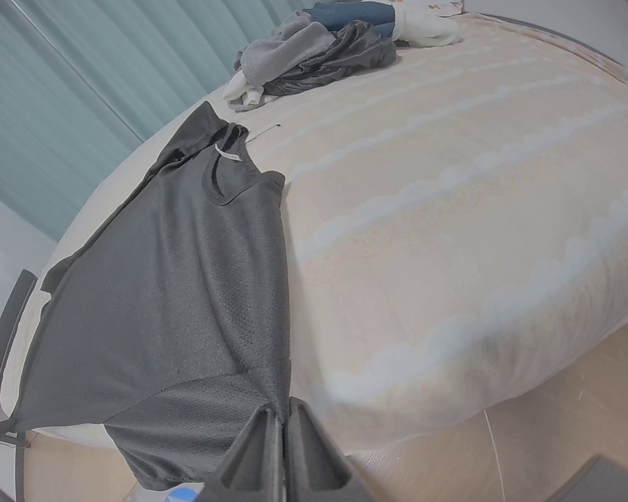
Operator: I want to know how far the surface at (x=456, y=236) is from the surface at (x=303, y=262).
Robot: Straight line: 7.5 cm.
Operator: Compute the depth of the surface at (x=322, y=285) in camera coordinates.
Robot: Around 10.7 cm.
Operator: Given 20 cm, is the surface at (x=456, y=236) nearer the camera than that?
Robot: yep
